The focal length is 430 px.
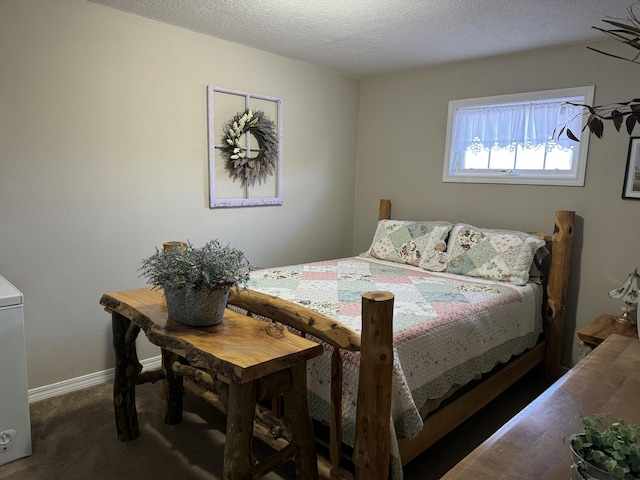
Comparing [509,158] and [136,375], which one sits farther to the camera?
[509,158]

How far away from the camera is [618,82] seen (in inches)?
110

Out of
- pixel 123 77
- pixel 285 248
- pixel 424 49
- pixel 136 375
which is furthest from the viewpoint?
pixel 285 248

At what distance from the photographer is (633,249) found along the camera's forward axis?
9.20 ft

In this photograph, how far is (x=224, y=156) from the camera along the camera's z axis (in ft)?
10.7

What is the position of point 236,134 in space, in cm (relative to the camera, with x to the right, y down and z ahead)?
(-63, -79, 326)

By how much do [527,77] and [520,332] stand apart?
6.10 feet

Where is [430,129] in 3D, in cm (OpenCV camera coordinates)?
(96, -96, 375)

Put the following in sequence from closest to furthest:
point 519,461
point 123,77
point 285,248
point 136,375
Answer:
point 519,461 < point 136,375 < point 123,77 < point 285,248

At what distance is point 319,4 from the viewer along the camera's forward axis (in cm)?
242

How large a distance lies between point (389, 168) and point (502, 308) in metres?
1.91

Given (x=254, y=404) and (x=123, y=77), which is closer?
(x=254, y=404)

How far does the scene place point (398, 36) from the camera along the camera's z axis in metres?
2.92

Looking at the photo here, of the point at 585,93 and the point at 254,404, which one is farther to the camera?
the point at 585,93

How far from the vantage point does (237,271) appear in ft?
5.54

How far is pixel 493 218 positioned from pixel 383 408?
2.33m

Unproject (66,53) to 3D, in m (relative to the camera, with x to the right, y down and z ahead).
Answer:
(-1.45, -1.07, 2.48)

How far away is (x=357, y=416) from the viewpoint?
1627 millimetres

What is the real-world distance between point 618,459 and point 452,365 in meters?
1.50

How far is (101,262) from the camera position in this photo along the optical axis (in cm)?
274

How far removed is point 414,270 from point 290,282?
1042mm

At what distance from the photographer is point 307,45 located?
3.21 metres

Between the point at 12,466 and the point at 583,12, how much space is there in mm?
3697
